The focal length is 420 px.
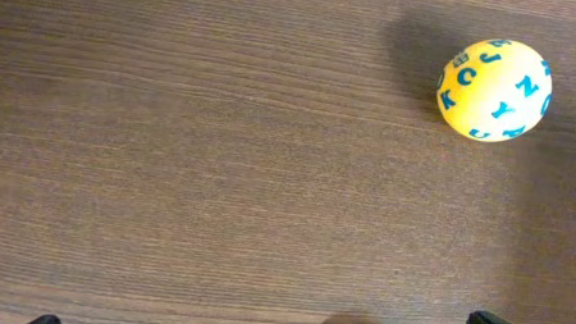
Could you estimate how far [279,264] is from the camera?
11.01 inches

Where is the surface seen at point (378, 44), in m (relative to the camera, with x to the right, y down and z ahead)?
(0.067, -0.088, 0.322)

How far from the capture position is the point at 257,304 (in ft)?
0.894

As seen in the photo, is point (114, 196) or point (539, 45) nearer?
point (114, 196)

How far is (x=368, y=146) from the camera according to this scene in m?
0.304

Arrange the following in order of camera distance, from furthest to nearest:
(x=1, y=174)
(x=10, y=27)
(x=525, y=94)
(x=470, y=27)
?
(x=470, y=27) > (x=10, y=27) > (x=1, y=174) > (x=525, y=94)

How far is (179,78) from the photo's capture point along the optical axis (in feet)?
0.988

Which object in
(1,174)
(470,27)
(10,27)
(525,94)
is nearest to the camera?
(525,94)

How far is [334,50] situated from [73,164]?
0.671 ft

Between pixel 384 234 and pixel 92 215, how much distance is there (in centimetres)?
20.1

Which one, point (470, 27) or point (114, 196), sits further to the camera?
point (470, 27)

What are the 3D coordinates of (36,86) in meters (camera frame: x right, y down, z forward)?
(-0.179, -0.054, 0.290)

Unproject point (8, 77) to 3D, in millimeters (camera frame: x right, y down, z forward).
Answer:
(-200, -60, 289)

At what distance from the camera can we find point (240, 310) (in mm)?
271

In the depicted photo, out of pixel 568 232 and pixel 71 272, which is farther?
pixel 568 232

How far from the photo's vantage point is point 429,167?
1.001ft

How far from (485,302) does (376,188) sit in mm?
109

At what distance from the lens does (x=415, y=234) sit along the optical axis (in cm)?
29.3

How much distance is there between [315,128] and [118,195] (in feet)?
0.477

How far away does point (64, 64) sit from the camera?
29.5 centimetres

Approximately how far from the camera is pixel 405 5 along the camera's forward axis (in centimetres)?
33.1

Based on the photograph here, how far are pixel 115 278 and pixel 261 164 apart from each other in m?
0.125

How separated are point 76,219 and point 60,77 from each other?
10.3 cm
